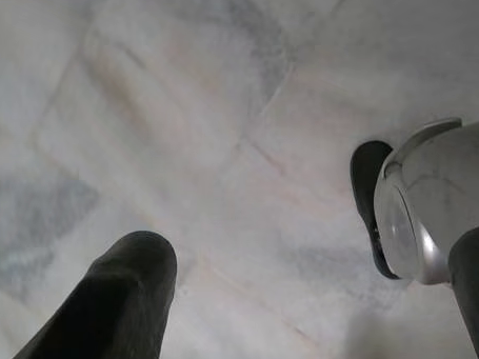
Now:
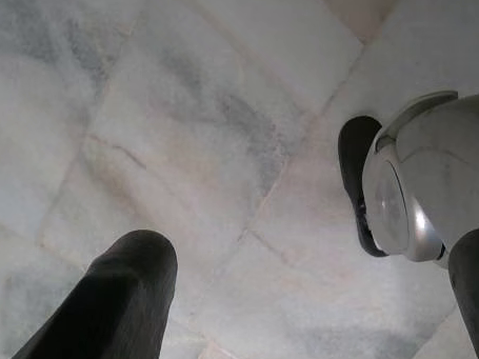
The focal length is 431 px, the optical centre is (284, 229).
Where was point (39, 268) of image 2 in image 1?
[31, 172]
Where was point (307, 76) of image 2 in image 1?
out of view
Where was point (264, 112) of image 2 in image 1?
[271, 13]
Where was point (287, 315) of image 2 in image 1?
[282, 232]
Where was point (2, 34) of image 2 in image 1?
out of view
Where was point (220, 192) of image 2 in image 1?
[221, 96]
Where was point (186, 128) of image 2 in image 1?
[190, 27]
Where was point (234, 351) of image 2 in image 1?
[224, 269]
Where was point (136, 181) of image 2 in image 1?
[135, 82]
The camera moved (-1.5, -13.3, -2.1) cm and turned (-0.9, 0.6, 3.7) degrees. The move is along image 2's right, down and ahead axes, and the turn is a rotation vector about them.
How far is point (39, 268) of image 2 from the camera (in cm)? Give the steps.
In image 1: (31, 172)
Lens distortion: small
Corrected for the turn = (31, 172) rotated by (0.9, -0.6, -3.7) degrees = (21, 181)
Shift in y = 181 - 268 = -87 px
Pixels from centre = 181 - 229 = -48 px
Depth = (focal length * move down - pixels from centre * move ahead) / shift = (431 * (-13.3) - (-48) * (-2.1)) / (-87) = (-5732.3 - 100.8) / (-87) = -5833.1 / (-87) = 67.0 cm
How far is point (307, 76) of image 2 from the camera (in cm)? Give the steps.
In image 1: out of view, so can't triangulate
Depth ≈ 56.3 cm
